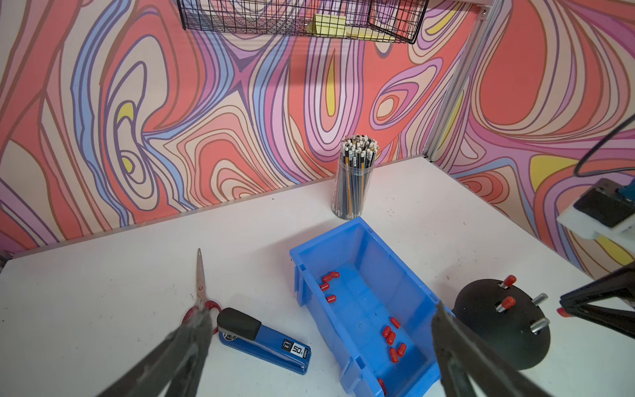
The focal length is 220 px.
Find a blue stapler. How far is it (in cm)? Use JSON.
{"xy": [265, 338], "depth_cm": 32.5}
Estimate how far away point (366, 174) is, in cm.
49.4
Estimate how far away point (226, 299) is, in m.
0.408
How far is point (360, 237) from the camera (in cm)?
42.7
